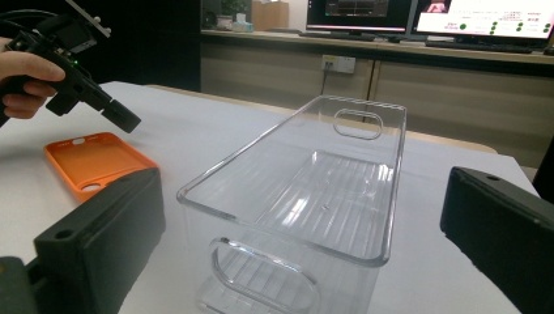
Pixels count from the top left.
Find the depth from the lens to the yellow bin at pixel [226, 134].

This photo doesn't show any yellow bin.

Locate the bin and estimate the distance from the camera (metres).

[314, 182], 0.30 m

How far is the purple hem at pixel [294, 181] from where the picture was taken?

I can't tell, because I don't see any purple hem.

